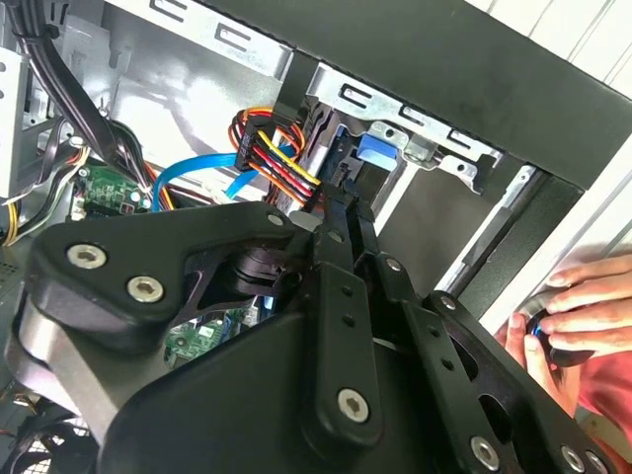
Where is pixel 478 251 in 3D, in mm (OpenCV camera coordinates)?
(75, 7, 179)

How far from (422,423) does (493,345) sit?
0.142 ft

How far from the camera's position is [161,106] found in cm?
30.5

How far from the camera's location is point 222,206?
10.2 cm

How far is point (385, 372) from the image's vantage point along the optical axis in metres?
0.083

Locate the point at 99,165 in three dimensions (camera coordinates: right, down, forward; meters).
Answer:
(-0.173, -0.056, 0.313)

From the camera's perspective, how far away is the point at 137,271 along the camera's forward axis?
7.2cm

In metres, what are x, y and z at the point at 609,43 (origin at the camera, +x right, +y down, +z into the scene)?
(0.227, -0.147, 0.298)

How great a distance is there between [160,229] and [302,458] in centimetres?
5.3

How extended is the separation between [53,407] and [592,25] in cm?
55.1

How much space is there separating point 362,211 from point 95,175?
0.257m

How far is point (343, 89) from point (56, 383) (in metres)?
0.122

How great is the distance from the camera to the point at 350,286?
0.309 ft

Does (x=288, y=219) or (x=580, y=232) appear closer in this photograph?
(x=288, y=219)

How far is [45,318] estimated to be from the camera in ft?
0.216

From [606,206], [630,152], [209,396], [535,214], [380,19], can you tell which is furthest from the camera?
[606,206]

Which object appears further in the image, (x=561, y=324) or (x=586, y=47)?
(x=561, y=324)

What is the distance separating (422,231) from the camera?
0.850 feet

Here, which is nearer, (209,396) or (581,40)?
(209,396)

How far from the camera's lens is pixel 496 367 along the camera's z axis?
0.324ft

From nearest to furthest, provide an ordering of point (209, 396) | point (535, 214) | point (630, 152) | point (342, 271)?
point (209, 396) → point (342, 271) → point (535, 214) → point (630, 152)

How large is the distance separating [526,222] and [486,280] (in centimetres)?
3.2

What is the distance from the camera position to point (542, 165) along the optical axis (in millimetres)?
155
